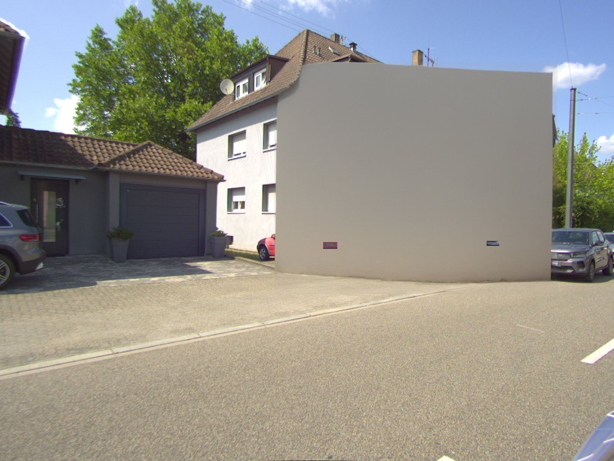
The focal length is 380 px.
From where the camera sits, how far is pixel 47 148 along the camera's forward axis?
12.3m

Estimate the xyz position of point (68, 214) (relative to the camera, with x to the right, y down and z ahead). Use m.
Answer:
(-7.48, -0.47, 12.10)

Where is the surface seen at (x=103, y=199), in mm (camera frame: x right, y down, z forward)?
(-6667, -982, 12612)

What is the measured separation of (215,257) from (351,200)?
273 inches

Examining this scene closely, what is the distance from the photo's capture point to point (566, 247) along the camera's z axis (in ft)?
36.7

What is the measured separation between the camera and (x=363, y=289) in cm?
906

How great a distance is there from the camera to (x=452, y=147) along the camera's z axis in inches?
904

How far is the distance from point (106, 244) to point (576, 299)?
13.0m

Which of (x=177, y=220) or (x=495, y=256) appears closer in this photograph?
(x=177, y=220)

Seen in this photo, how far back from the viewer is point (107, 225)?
12.4 m

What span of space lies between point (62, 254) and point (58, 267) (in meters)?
1.83

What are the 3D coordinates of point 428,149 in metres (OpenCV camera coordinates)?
(6.88, -4.42, 21.40)

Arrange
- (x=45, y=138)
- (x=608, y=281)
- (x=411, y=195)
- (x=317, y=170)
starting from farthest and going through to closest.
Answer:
1. (x=411, y=195)
2. (x=317, y=170)
3. (x=45, y=138)
4. (x=608, y=281)

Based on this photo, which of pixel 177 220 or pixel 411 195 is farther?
pixel 411 195

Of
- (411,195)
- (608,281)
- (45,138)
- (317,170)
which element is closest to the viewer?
(608,281)

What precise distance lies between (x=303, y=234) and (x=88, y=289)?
272 inches

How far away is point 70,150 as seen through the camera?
12705mm

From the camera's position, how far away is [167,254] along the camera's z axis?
1350 centimetres

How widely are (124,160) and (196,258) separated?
12.9ft

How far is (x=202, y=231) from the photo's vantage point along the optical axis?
14.2 meters

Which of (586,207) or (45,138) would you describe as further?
(586,207)

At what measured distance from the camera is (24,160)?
1123 cm

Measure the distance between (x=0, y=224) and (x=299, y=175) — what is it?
402 inches
